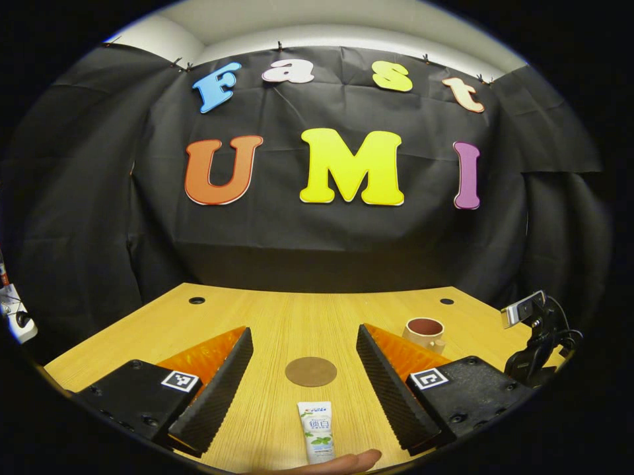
what is distance between the surface at <301, 230> and the surface at <156, 314>
A: 50.8 cm
B: 104.7 cm

A: 50.8 cm

The surface at <156, 314>: less than 20 cm from camera?
A: No
B: Yes

A: No

Distance from the surface at <390, 315> to the surface at <134, 218>?
A: 133.2 cm
B: 88.2 cm

B: 88.2 cm

how far is the surface at <335, 91> from the surface at <306, 322> in real life
A: 87.2 cm
B: 50.1 cm
C: 28.8 cm

A: 87.2 cm

